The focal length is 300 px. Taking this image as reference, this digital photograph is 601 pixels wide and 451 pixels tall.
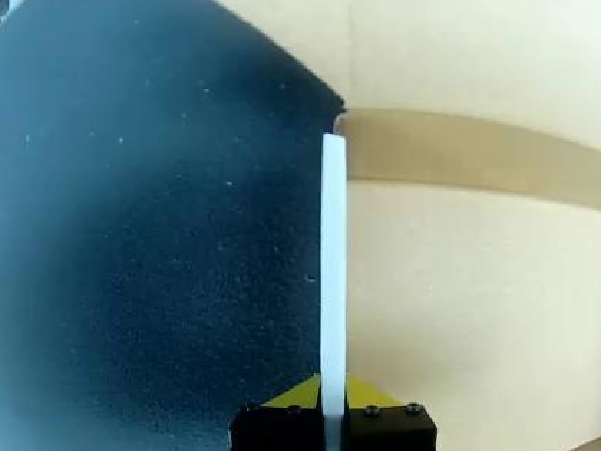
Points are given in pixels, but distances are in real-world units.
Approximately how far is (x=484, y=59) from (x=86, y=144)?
0.19 metres

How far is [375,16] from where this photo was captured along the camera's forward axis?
4.46 inches

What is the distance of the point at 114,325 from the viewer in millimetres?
114

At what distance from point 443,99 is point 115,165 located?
142mm

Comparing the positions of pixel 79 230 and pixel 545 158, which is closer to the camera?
pixel 545 158

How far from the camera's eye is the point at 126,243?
0.381 ft

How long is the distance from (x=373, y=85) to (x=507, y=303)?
4.01 inches

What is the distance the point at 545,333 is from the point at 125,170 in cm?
19.5

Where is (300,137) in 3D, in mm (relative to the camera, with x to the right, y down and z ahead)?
(0, -34, 113)

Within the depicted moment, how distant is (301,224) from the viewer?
0.359 ft

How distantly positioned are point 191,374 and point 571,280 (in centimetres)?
16.7

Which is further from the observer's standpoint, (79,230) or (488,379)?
(79,230)

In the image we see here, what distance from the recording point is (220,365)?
10.7cm

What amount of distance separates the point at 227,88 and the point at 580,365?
0.21 meters

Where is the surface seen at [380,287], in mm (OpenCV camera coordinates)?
(29, 22, 103)

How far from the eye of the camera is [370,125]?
4.07 inches

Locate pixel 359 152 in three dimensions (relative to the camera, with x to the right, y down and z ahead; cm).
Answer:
(2.0, -2.6, 10.2)

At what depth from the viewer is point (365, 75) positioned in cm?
11.3

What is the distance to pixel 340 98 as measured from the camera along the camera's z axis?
11.3cm

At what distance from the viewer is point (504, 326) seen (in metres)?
0.09
